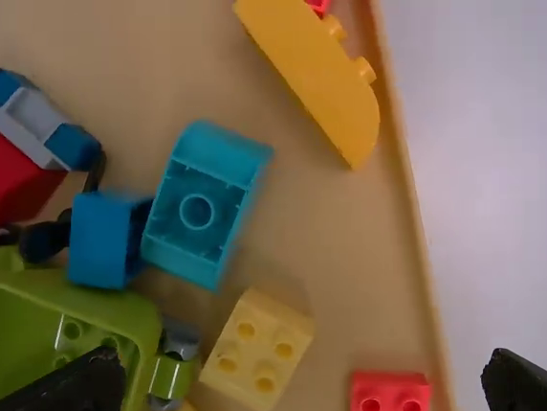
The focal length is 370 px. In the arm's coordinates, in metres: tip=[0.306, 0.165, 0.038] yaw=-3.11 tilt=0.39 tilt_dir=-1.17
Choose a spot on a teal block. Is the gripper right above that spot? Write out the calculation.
Teal block: pixel (203, 196)
Where the gripper would land: (325, 299)
Gap right in the image ≈ -0.042 m
Gap up in the image ≈ 0.043 m
Image right, in the arm's axes = (cos(yaw), sin(yaw)) = (cos(-3.11), sin(-3.11)) = (-1.000, -0.032)
Image up, in the arm's axes = (-sin(yaw), cos(yaw)) = (0.032, -1.000)
Move = gap right × image right + gap up × image up = -0.042 × (-1.000, -0.032) + 0.043 × (0.032, -1.000) = (0.043, -0.042) m
Goal = tip + move = (0.306, 0.165) + (0.043, -0.042) = (0.349, 0.123) m
Length of the move = √(0.043² + (-0.042)²) = 0.060 m
Lined up (within 0.02 m)? 0.060 ≥ 0.02, so no
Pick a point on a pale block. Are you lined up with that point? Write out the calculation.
Pale block: pixel (257, 352)
Where the gripper would land: (325, 299)
Gap right in the image ≈ -0.025 m
Gap up in the image ≈ -0.016 m
Image right, in the arm's axes = (cos(yaw), sin(yaw)) = (cos(-3.11), sin(-3.11)) = (-1.000, -0.032)
Image up, in the arm's axes = (-sin(yaw), cos(yaw)) = (0.032, -1.000)
Move = gap right × image right + gap up × image up = -0.025 × (-1.000, -0.032) + (-0.016) × (0.032, -1.000) = (0.024, 0.017) m
Goal = tip + move = (0.306, 0.165) + (0.024, 0.017) = (0.330, 0.182) m
Length of the move = √(0.024² + 0.017²) = 0.029 m
Lined up (within 0.02 m)? 0.029 ≥ 0.02, so no
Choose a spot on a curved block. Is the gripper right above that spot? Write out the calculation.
Curved block: pixel (317, 71)
Where the gripper would land: (325, 299)
Gap right in the image ≈ 0.002 m
Gap up in the image ≈ 0.082 m
Image right, in the arm's axes = (cos(yaw), sin(yaw)) = (cos(-3.11), sin(-3.11)) = (-1.000, -0.032)
Image up, in the arm's axes = (-sin(yaw), cos(yaw)) = (0.032, -1.000)
Move = gap right × image right + gap up × image up = 0.002 × (-1.000, -0.032) + 0.082 × (0.032, -1.000) = (0.001, -0.082) m
Goal = tip + move = (0.306, 0.165) + (0.001, -0.082) = (0.307, 0.083) m
Length of the move = √(0.001² + (-0.082)²) = 0.082 m
Lined up (within 0.02 m)? 0.082 ≥ 0.02, so no
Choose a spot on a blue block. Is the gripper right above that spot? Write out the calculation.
Blue block: pixel (104, 239)
Where the gripper would land: (325, 299)
Gap right in the image ≈ -0.073 m
Gap up in the image ≈ 0.029 m
Image right, in the arm's axes = (cos(yaw), sin(yaw)) = (cos(-3.11), sin(-3.11)) = (-1.000, -0.032)
Image up, in the arm's axes = (-sin(yaw), cos(yaw)) = (0.032, -1.000)
Move = gap right × image right + gap up × image up = -0.073 × (-1.000, -0.032) + 0.029 × (0.032, -1.000) = (0.074, -0.027) m
Goal = tip + move = (0.306, 0.165) + (0.074, -0.027) = (0.380, 0.138) m
Length of the move = √(0.074² + (-0.027)²) = 0.079 m
Lined up (within 0.02 m)? 0.079 ≥ 0.02, so no
